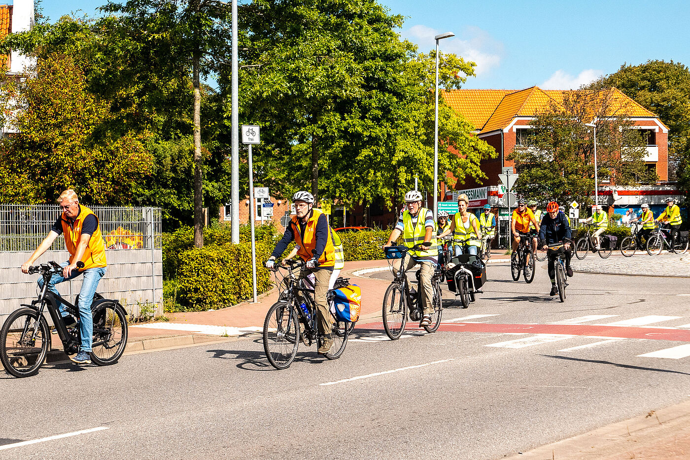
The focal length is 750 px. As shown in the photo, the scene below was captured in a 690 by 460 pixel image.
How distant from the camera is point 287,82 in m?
16.4

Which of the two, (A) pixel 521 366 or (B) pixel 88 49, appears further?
(B) pixel 88 49

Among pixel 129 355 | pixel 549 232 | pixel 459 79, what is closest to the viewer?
pixel 129 355

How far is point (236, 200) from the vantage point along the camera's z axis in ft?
54.2

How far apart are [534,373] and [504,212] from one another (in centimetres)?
3088

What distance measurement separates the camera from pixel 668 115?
69000 mm

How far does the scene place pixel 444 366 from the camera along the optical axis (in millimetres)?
8266

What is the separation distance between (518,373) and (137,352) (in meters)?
5.05

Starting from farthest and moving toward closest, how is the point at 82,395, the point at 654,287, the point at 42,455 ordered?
the point at 654,287
the point at 82,395
the point at 42,455

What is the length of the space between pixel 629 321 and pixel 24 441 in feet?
31.2

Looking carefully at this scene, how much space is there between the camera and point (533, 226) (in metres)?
18.8

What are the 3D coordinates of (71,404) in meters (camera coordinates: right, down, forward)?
(-2.46, 1.57, 6.70)

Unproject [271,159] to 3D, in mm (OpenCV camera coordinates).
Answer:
(-3627, -3480, 36938)

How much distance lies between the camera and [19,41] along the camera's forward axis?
40.2 meters

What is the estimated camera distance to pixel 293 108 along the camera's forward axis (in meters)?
17.3

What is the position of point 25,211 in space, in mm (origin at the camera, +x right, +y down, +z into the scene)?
(-4783, -284, 11172)

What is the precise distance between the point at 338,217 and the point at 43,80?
45191 mm

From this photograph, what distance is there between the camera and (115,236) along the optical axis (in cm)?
1223

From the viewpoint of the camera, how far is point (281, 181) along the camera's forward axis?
49.2m

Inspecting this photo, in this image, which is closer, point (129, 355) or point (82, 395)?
point (82, 395)

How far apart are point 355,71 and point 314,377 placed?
15.1 m

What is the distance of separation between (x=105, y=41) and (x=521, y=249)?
11329mm
